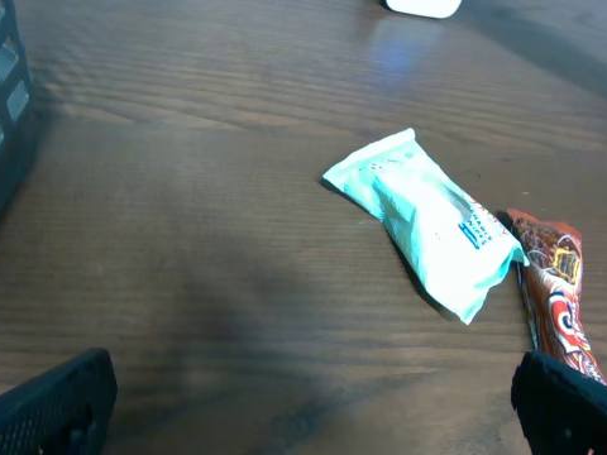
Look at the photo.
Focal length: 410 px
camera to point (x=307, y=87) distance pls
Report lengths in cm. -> 33.7 centimeters.
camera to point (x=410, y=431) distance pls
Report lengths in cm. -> 19.6 centimeters.
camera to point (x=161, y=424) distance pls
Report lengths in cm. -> 17.9 centimeters.
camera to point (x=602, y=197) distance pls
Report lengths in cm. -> 32.9 centimeters.
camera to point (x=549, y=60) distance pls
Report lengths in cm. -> 45.3 centimeters.
